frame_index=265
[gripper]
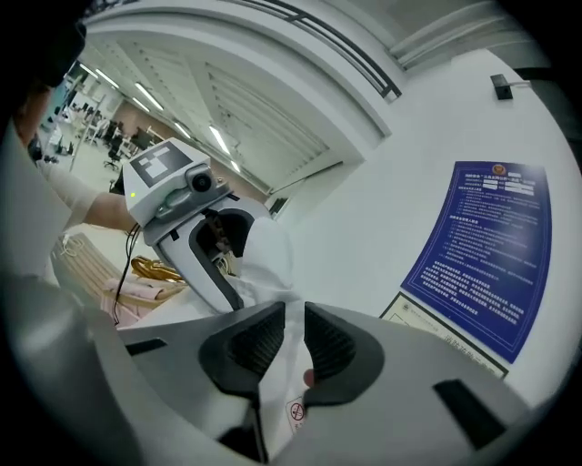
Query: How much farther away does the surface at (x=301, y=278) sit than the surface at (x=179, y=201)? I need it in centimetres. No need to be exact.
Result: 55
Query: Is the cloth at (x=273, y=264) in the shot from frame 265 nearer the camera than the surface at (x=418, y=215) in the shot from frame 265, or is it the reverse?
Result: cloth at (x=273, y=264) in the shot from frame 265
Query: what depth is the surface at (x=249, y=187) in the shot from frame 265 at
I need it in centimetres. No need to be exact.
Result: 534
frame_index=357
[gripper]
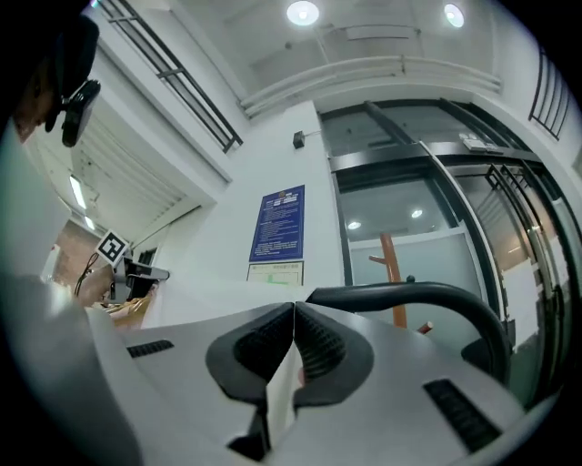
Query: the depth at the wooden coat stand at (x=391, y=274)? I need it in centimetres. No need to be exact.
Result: 32
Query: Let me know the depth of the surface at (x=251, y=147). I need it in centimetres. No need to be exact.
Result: 157
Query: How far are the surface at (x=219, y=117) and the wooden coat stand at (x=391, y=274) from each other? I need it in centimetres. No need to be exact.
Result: 253
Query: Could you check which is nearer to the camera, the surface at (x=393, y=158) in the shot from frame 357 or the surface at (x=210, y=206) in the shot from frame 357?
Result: surface at (x=393, y=158) in the shot from frame 357
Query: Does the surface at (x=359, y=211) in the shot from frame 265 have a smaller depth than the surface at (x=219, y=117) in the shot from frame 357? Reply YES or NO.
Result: YES.
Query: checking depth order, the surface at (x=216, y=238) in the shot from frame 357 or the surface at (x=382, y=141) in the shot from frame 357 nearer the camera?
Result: surface at (x=216, y=238) in the shot from frame 357
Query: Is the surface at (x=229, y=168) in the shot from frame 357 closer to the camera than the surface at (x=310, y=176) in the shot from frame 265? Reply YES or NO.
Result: YES.
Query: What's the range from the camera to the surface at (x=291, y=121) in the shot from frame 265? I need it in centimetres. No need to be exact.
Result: 130
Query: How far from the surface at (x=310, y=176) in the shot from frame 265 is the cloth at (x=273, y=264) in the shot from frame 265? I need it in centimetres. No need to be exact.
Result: 201
